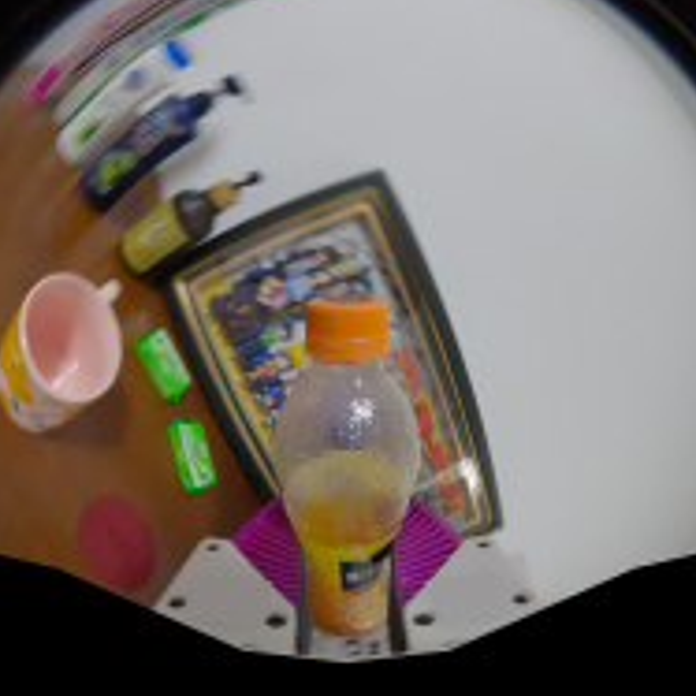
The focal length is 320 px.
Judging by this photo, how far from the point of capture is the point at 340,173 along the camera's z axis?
469 millimetres

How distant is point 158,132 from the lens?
0.253 metres

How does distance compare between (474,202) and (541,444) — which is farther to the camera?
(541,444)

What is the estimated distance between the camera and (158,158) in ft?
0.927

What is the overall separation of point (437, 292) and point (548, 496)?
51.4 centimetres

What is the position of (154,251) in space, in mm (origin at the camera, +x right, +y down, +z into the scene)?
(-237, -123, 336)

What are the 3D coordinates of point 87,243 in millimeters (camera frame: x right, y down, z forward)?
(-315, -133, 280)

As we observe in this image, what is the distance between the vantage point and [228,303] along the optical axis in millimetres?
427

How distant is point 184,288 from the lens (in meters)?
0.414

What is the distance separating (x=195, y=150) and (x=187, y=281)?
287 millimetres

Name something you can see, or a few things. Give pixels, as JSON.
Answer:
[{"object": "clear plastic bottle", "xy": [348, 474]}, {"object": "pink cup", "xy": [65, 344]}]

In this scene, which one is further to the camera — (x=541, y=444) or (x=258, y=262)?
(x=541, y=444)

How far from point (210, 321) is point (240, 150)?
12.31 inches

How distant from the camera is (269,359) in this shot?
436 millimetres

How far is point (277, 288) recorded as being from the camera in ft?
1.406

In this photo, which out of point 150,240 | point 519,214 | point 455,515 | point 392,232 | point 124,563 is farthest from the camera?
point 455,515

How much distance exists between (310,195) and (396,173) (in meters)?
0.164

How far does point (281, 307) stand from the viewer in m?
0.431
